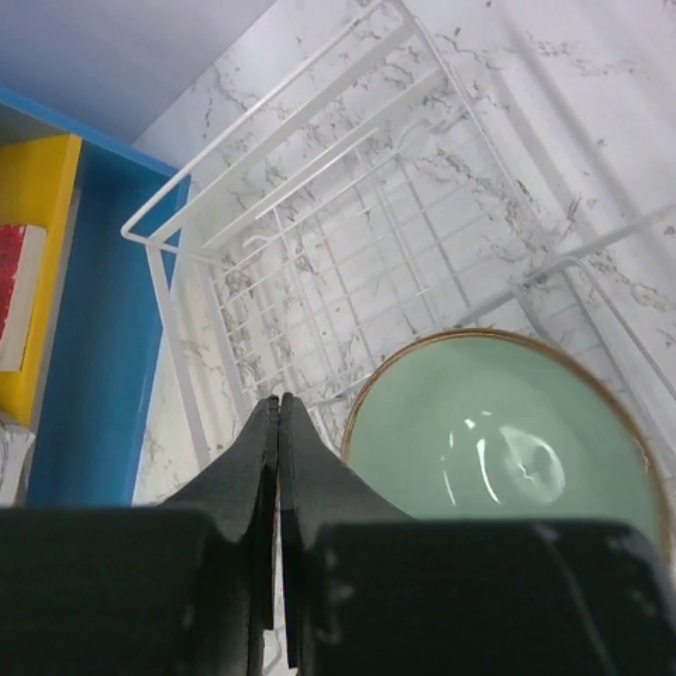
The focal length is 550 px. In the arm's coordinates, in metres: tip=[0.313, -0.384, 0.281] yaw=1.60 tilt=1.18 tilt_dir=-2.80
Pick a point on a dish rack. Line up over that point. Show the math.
Dish rack: at (314, 275)
Spot straight below the gripper: (530, 432)
Offset right in the picture ≈ -0.166 m
Offset up in the picture ≈ 0.140 m
Picture right, in the arm's axes = (cos(yaw), sin(yaw)) = (cos(1.60), sin(1.60)) = (-0.029, 1.000)
Picture up, in the arm's axes = (-sin(yaw), cos(yaw)) = (-1.000, -0.029)
Move = offset right · picture right + offset up · picture up = -0.166 · (-0.029, 1.000) + 0.140 · (-1.000, -0.029) = (-0.135, -0.170) m
Target = tip + move = (0.313, -0.384) + (-0.135, -0.170) = (0.178, -0.554) m
Distance to move = √((-0.135)² + (-0.170)²) = 0.217 m
Lined up already (within 0.02 m)? 0.217 ≥ 0.02, so no
